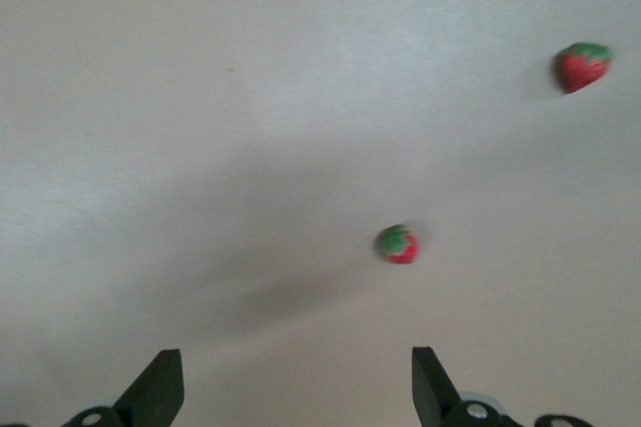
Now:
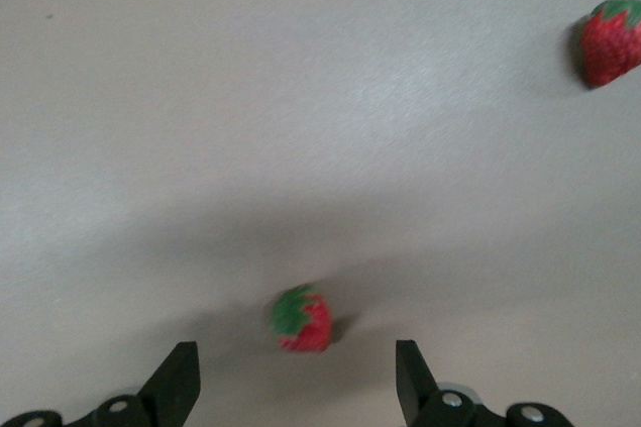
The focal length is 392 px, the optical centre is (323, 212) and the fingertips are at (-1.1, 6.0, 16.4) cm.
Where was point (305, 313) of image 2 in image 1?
[405, 240]
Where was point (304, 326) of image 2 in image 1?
[406, 246]
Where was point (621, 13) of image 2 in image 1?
[583, 54]
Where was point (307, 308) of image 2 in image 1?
[408, 236]
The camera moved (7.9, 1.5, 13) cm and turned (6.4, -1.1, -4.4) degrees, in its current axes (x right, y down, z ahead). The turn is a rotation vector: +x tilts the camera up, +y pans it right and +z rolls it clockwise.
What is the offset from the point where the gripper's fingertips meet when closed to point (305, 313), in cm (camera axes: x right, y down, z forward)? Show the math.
Match in image 1: (405, 240)
Lens distortion: small
With the camera's turn undone = (405, 240) rotated by (-6.4, 1.1, 4.4) degrees = (410, 291)
Parallax in x = 410 - 305 = 105 px
Pixels from centre = 410 - 323 = 87 px
Depth = (focal length · move right - pixels from centre · move ahead) / parallax = (392 · 7.9 - 87 · 13) / 105 = (3096.8 - 1131) / 105 = 1965.8 / 105 = 18.7 cm
Right of the camera = (x - centre x) · depth / focal length = (305 - 323) · 18.7 / 392 = -0.9 cm
Down from the camera = (y - centre y) · depth / focal length = (313 - 212) · 18.7 / 392 = 4.8 cm
From the fingertips = (right, down, depth) - fingertips = (-0.9, 4.8, 18.7) - (-1.1, 6.0, 16.4) = (0.2, -1.2, 2.3) cm
Would the fingertips close on that exact spot? no
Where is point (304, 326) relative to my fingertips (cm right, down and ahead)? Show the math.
Match in image 1: (406, 246)
Lens distortion: small
With the camera's turn undone = (406, 246) rotated by (-6.4, 1.1, 4.4) degrees = (411, 298)
Parallax in x = 411 - 304 = 107 px
Pixels from centre = 411 - 323 = 88 px
Depth = (focal length · move right - pixels from centre · move ahead) / parallax = (392 · 7.9 - 88 · 13) / 107 = (3096.8 - 1144) / 107 = 1952.8 / 107 = 18.3 cm
Right of the camera = (x - centre x) · depth / focal length = (304 - 323) · 18.3 / 392 = -0.9 cm
Down from the camera = (y - centre y) · depth / focal length = (326 - 212) · 18.3 / 392 = 5.3 cm
From the fingertips = (right, down, depth) - fingertips = (-0.9, 5.3, 18.3) - (-1.1, 6.0, 16.4) = (0.2, -0.7, 1.9) cm
Would the fingertips close on that exact spot? no
